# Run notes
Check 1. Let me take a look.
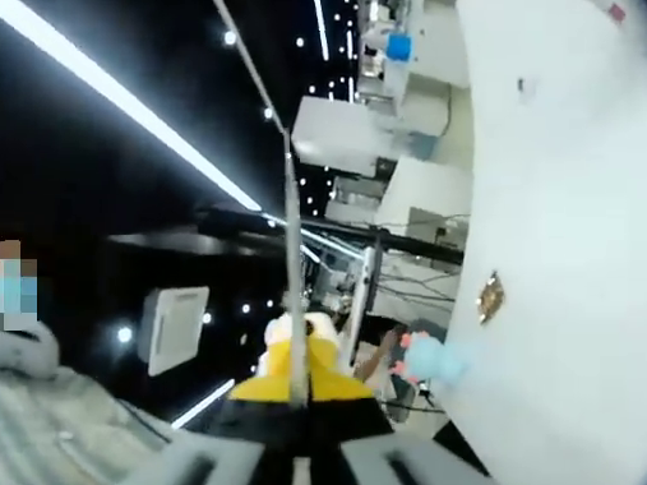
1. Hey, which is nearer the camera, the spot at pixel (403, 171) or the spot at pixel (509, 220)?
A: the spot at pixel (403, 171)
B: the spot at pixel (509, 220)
B
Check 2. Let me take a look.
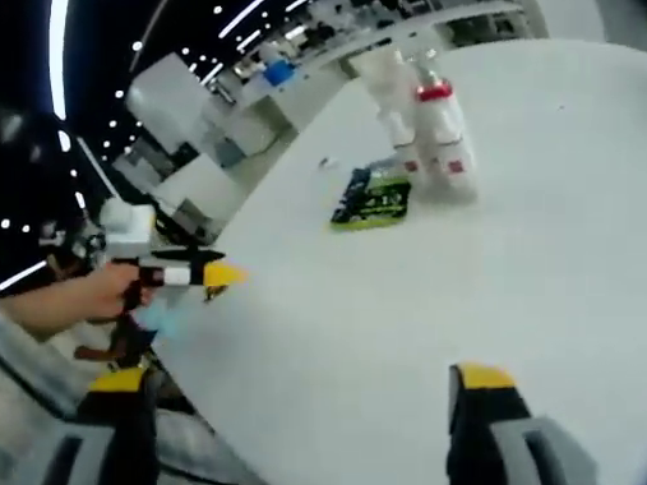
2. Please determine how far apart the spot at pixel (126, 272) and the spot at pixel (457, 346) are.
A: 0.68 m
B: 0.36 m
B
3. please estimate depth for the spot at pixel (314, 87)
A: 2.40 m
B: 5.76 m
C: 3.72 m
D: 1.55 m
A
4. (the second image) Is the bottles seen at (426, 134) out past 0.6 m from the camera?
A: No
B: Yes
A
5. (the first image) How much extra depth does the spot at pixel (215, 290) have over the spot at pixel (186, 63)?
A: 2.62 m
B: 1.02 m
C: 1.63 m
C
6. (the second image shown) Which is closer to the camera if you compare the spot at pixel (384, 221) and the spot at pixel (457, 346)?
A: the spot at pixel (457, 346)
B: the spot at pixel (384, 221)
A
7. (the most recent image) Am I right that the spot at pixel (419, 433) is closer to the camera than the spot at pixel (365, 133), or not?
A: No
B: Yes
B
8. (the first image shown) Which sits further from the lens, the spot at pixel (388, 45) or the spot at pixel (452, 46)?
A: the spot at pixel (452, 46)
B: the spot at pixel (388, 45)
B
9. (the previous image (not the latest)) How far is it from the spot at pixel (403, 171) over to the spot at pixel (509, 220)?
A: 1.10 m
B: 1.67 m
B
